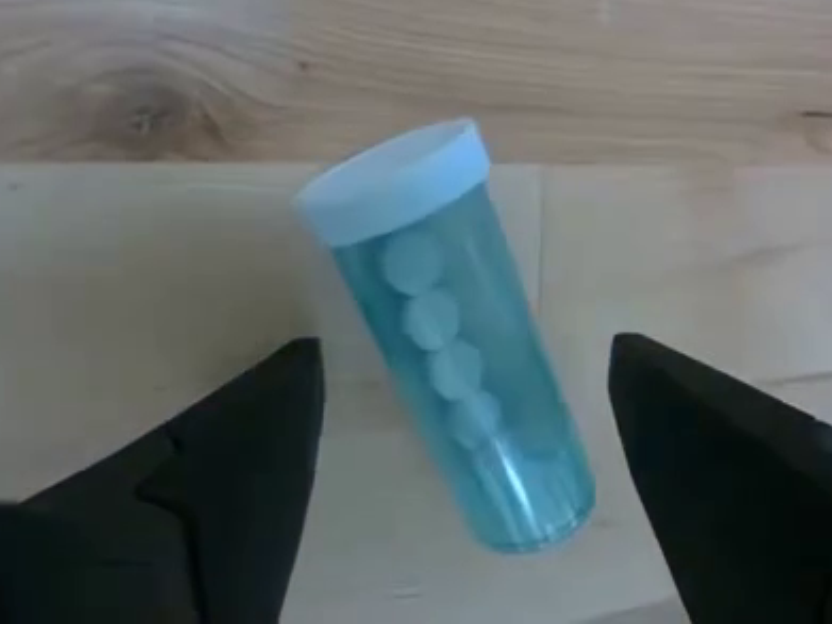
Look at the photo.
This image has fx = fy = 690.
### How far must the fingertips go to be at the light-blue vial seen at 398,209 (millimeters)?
30

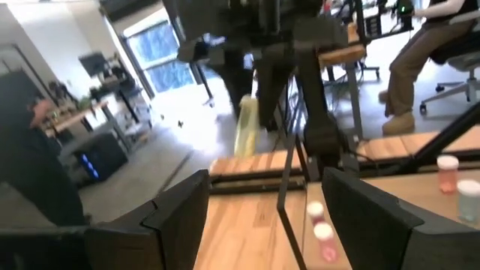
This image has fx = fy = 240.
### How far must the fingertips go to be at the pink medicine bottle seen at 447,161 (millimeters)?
421

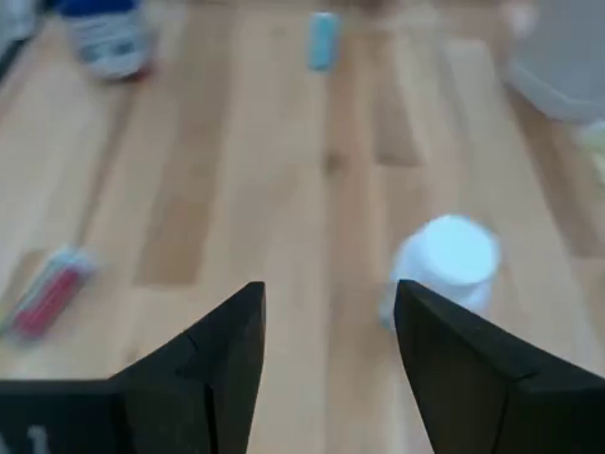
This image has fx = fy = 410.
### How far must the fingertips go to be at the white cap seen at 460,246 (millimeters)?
119

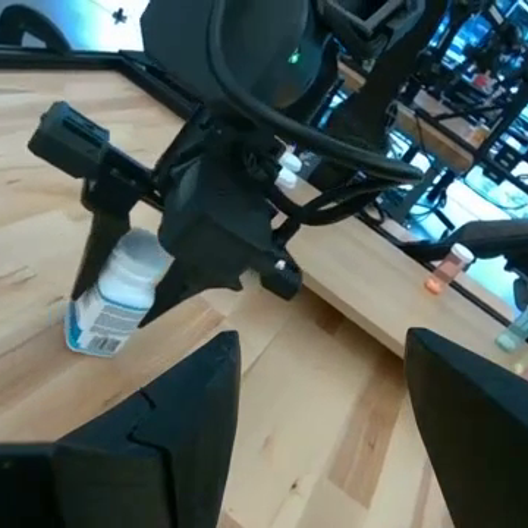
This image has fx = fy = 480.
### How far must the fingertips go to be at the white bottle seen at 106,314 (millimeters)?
219

